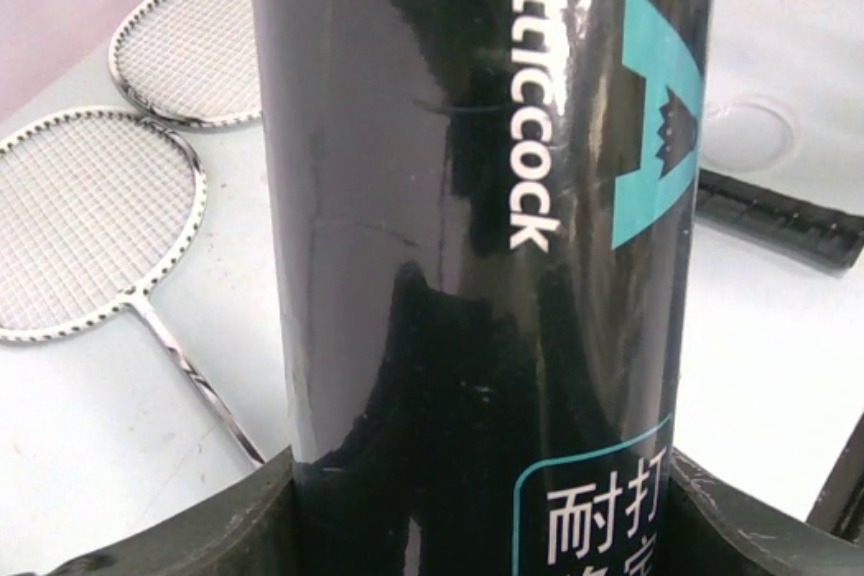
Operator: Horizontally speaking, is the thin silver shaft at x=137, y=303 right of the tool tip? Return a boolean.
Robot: False
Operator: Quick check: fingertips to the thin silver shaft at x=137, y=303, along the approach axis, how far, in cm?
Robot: About 23.0 cm.
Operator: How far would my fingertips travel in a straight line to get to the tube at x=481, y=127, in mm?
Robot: About 90 mm.
